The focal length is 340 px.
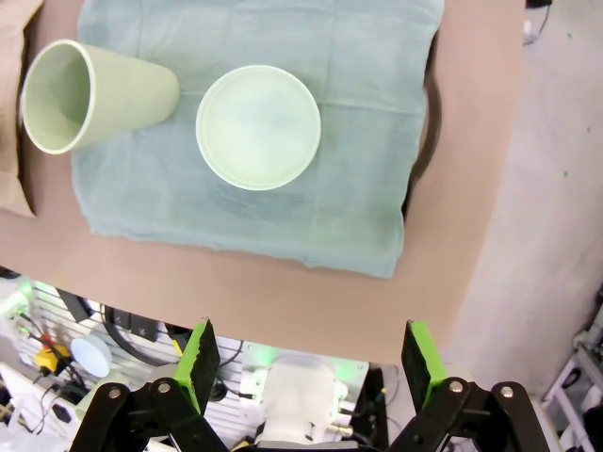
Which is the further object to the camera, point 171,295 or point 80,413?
point 80,413

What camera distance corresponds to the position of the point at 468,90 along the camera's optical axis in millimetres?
310

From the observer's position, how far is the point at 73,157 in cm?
35.8

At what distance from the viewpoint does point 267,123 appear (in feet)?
1.065

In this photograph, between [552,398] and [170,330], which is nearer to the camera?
[170,330]

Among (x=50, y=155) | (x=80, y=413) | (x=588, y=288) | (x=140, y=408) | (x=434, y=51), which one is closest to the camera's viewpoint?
(x=140, y=408)

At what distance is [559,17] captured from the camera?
0.898 m

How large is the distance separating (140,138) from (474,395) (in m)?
0.400

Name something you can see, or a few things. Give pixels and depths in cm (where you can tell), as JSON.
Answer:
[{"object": "pale green cup", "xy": [86, 94]}, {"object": "green mat", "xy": [349, 123], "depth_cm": 33.1}, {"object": "pale green bowl", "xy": [259, 127], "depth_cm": 32.4}]

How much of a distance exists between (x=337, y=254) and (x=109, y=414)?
1.004 feet

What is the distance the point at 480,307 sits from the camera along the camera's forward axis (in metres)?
1.366

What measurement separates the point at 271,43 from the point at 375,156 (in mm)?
158

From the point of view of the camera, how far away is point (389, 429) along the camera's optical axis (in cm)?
172.2

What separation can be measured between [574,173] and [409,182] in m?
1.316

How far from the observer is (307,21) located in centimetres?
30.0

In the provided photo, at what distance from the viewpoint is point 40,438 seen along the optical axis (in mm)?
794

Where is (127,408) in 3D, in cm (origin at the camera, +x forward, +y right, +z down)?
(8.5, -5.3, 5.3)

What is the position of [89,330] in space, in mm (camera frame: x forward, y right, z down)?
(687, -510, 235)
